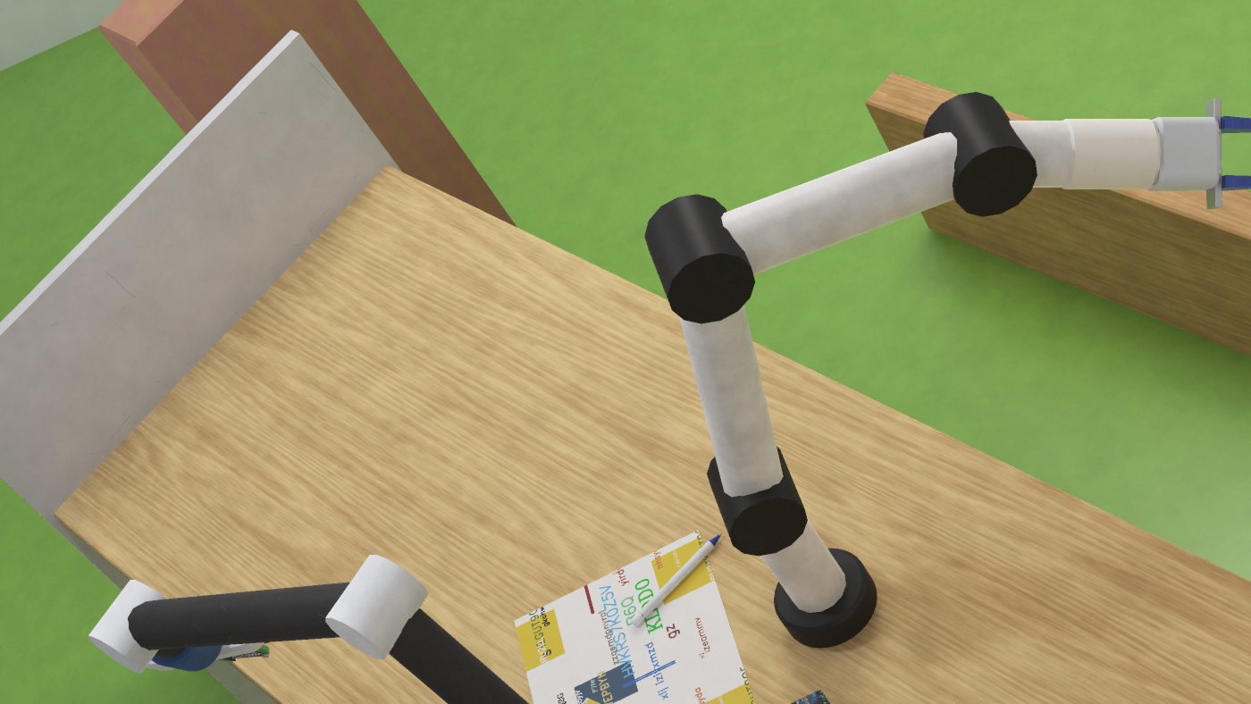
Prompt: Between the point at (170, 590) and the pen at (675, 581), how far is it (m)? A rough figure will do.
Response: 0.7 m

Prompt: Does the point at (818, 590) lie farther from the camera than the point at (1068, 96)?
Response: Nope

Prompt: Next, the distance between the point at (818, 590) and the point at (1068, 96). Use m. A rough figure will do.
Response: 1.9 m

Prompt: Judging by depth only, is the point at (146, 525) nearer to the viewer than the pen at (675, 581)?
Response: Nope

